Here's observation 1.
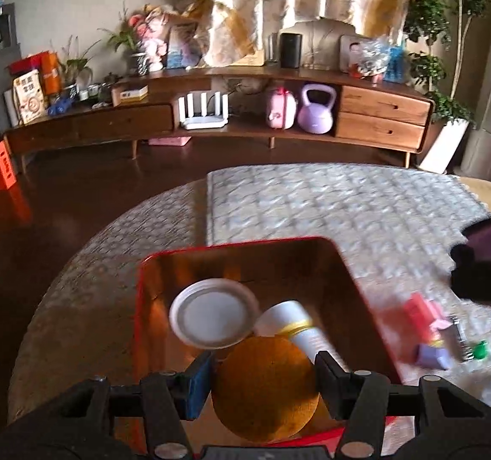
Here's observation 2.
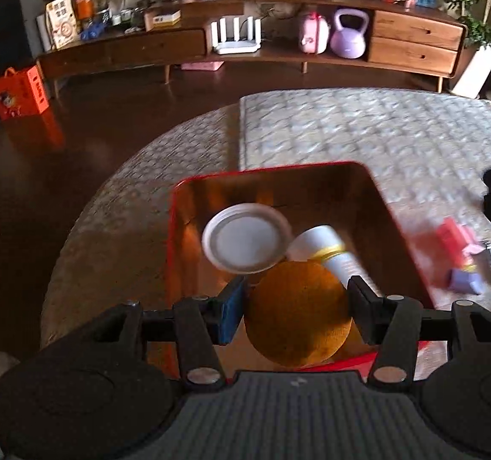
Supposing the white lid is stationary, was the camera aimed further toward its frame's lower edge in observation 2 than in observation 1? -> yes
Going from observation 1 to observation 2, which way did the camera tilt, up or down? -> down
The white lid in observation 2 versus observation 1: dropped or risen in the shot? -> risen
